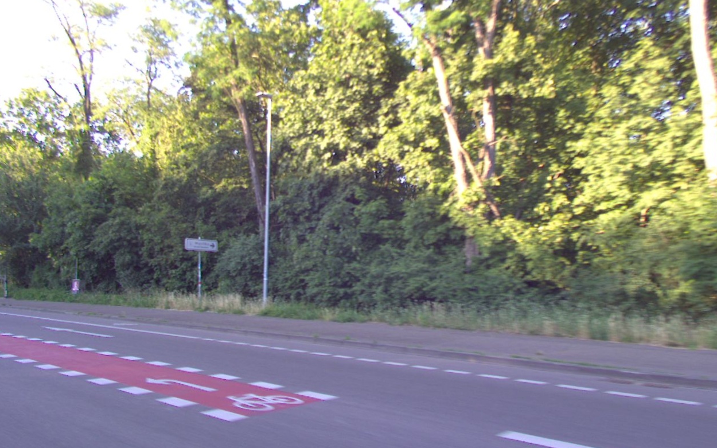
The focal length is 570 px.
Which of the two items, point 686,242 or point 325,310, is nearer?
point 686,242

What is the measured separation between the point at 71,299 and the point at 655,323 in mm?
31099

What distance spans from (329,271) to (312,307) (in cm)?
189

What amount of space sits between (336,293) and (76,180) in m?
27.5

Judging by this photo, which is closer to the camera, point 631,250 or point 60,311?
point 631,250

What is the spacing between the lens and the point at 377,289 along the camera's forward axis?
19.5 metres

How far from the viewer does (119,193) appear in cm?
3325

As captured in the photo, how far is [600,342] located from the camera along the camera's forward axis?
43.1 ft

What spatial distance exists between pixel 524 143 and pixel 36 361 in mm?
16022

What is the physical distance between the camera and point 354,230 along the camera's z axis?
69.9 ft

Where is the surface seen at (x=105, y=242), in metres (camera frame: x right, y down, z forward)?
(-13.36, 0.97, 30.15)

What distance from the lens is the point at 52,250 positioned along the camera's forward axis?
36.2 metres

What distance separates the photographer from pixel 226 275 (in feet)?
85.4

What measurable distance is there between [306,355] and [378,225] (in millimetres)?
10084

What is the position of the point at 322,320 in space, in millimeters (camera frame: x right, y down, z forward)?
(-1279, 3264, 19758)

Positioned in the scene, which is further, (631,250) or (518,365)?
(631,250)

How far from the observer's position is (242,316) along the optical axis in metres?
22.3

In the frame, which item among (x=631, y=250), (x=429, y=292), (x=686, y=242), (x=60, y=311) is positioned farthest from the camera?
(x=60, y=311)

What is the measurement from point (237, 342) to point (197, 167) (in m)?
16.3

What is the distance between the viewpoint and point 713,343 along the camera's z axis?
1197 centimetres

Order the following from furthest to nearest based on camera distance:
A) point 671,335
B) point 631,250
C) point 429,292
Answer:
point 429,292, point 631,250, point 671,335

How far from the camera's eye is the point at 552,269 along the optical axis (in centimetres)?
1613

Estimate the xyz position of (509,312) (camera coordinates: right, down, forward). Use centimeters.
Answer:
(421, 241, 1593)
